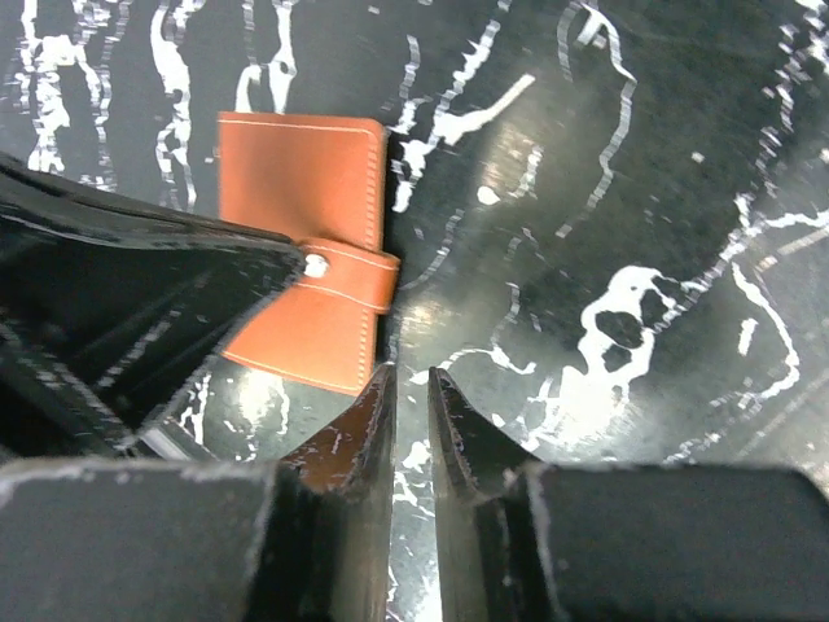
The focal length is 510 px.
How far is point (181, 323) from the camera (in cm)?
14.9
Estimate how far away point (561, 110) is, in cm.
15.7
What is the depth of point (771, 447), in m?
0.154
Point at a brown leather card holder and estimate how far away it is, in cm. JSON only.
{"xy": [301, 175], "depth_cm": 18.8}
